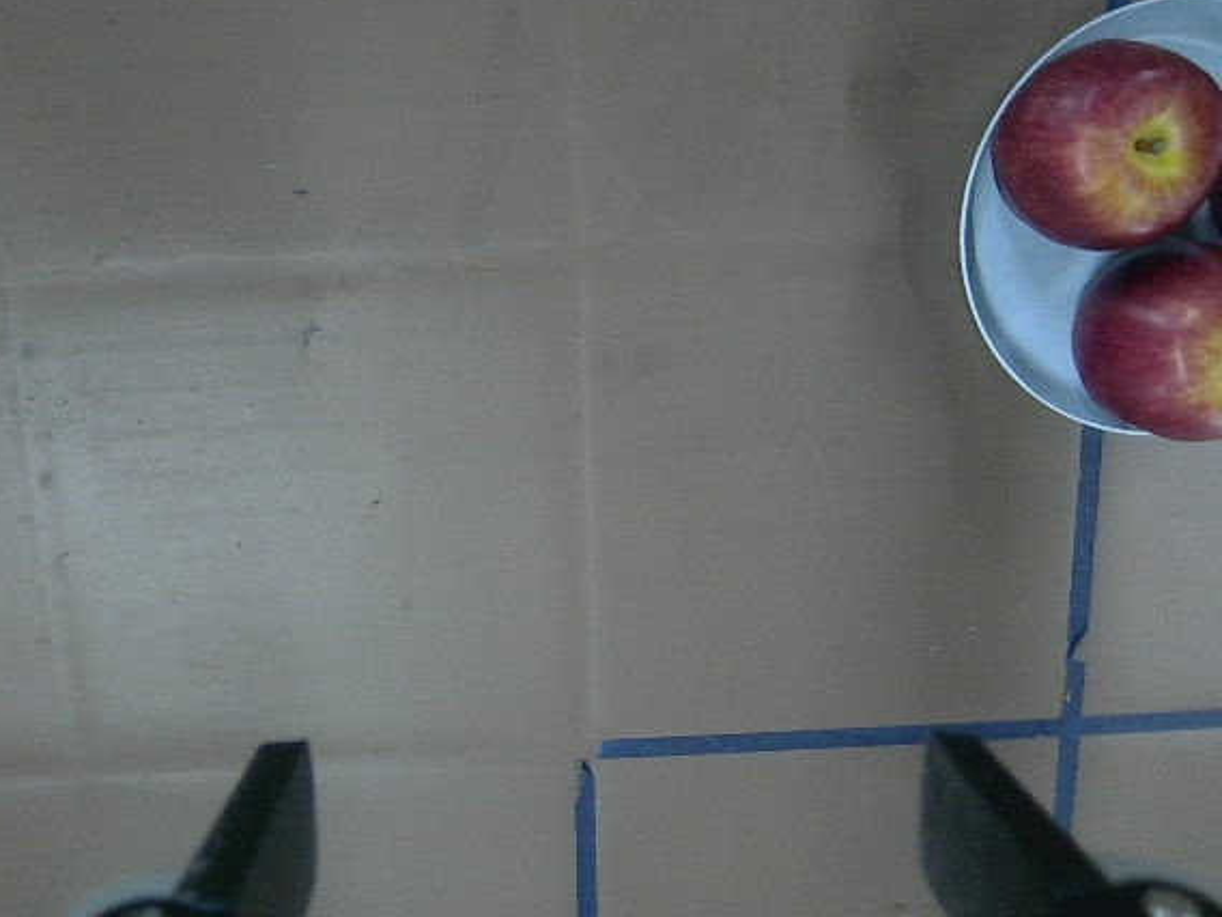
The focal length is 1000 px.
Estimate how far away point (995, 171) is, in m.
0.407
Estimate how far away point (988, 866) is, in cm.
12.3
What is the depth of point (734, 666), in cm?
47.4
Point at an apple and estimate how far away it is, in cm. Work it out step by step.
Position in the image: (1109, 136)
Opposite edges: (1106, 39), (1106, 248)
Span in pixels = 248 - 39 = 209 px
Physical span ≈ 7.8 cm
Distance = focal length × physical span / span in pixels = 1000 × 7.8 / 209 = 37.3 cm
